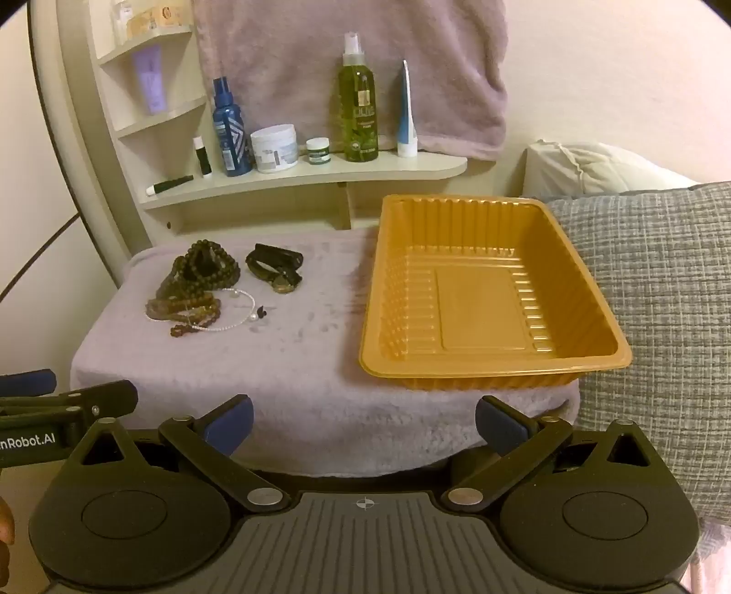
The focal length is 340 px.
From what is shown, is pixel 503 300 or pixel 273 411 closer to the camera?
pixel 273 411

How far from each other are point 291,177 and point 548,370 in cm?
37.3

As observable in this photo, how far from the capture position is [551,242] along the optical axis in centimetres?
33.8

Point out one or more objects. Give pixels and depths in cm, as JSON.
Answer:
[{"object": "empty ribbed orange plastic tray", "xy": [484, 297], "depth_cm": 36.3}]

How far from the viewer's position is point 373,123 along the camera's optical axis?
1.290 feet

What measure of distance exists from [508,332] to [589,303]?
90 mm

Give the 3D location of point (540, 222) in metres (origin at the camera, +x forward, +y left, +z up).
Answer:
(0.368, -0.214, 0.117)

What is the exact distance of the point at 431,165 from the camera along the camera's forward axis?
40.8 centimetres

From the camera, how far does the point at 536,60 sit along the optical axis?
352mm

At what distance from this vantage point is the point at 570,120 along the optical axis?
0.41 meters

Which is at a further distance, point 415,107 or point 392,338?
point 415,107

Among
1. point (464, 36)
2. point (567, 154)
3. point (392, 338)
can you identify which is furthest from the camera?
point (567, 154)

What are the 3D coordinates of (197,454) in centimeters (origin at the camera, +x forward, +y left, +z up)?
(6.3, 3.7, -3.0)

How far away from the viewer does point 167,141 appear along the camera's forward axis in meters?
0.45

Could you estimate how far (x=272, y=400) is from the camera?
0.982ft

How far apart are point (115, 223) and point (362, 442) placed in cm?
63.4

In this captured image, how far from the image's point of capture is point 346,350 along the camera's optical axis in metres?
0.32

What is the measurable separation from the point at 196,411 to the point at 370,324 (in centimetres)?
20.7
